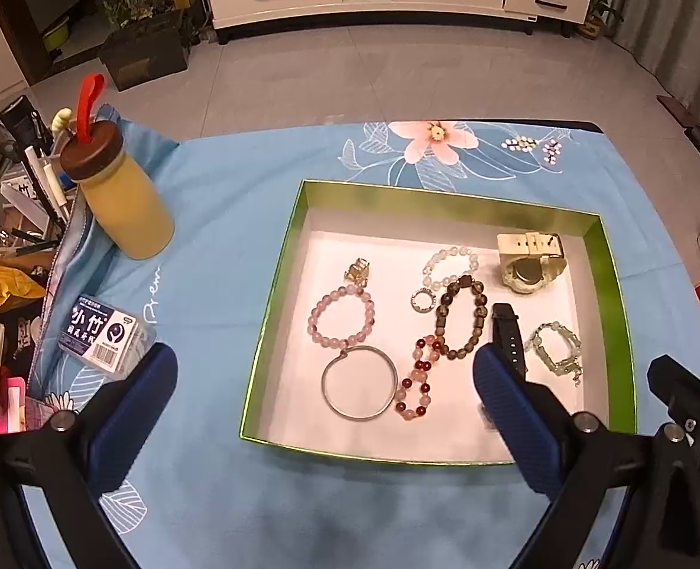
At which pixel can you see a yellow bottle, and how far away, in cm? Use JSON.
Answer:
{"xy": [126, 207], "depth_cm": 27.8}

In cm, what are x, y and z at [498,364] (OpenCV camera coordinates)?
(4.4, 2.5, 10.0)

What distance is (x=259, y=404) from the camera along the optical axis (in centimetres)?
23.1

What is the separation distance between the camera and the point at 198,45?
138.2cm

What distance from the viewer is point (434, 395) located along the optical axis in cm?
27.7

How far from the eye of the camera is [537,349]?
0.288 m

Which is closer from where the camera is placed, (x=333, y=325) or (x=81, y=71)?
(x=333, y=325)

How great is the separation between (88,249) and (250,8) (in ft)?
4.949

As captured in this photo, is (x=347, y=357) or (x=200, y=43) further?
(x=200, y=43)

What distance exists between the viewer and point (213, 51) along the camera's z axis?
133.6cm

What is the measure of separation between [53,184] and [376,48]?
4.787 feet

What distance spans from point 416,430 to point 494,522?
0.353 feet

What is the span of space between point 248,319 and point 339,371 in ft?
0.300

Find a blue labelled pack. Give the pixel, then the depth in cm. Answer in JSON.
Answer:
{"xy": [106, 337], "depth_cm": 26.0}

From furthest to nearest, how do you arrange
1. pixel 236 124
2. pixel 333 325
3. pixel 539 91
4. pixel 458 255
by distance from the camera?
pixel 539 91
pixel 236 124
pixel 458 255
pixel 333 325

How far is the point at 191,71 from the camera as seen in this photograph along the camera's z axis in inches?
49.71

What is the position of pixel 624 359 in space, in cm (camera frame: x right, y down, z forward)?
(21.2, 6.5, 21.8)

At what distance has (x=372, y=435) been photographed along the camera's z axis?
0.263 metres

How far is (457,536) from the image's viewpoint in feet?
0.735
